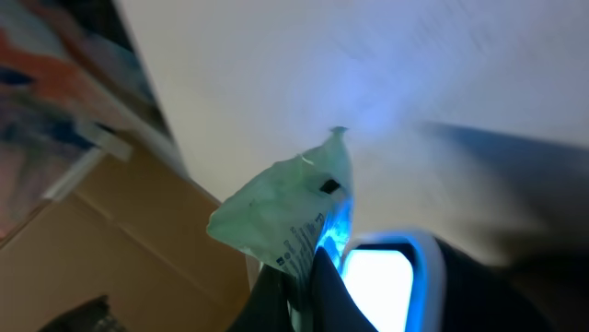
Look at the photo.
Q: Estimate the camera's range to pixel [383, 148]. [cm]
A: 20.0
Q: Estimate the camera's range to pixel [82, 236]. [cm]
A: 78.3
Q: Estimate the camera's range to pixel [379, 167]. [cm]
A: 21.6
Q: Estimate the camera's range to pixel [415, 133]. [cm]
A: 17.1
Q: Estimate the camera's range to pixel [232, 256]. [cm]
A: 85.5
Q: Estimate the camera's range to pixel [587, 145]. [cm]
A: 11.7
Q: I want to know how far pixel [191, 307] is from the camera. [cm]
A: 79.9
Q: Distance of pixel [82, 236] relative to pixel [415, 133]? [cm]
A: 90.0
